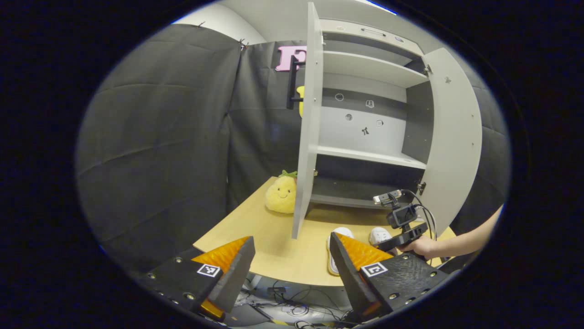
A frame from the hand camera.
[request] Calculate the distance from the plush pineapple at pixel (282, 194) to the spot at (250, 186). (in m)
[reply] About 0.426 meters, straight-line.
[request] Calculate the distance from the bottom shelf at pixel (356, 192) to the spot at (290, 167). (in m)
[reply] About 0.428 meters, straight-line.
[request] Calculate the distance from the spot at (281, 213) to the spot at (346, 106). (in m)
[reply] About 0.661 meters, straight-line.
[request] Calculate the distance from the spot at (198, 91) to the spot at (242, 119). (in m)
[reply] About 0.419 meters, straight-line.
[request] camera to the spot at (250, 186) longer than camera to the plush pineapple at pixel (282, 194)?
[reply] yes
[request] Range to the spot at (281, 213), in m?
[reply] The spot at (281, 213) sits about 0.643 meters away.
